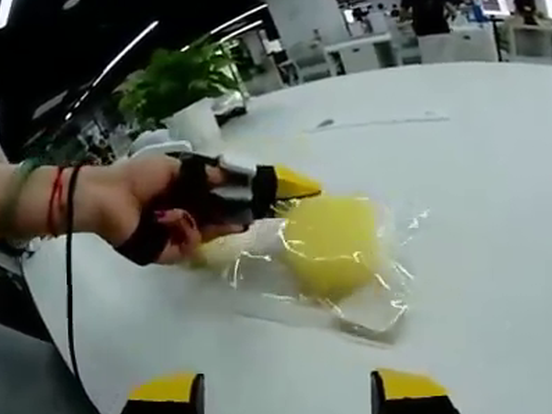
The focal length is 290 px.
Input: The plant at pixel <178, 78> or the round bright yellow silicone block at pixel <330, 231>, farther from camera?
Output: the plant
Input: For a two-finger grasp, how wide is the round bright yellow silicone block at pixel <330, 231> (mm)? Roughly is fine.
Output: 75 mm
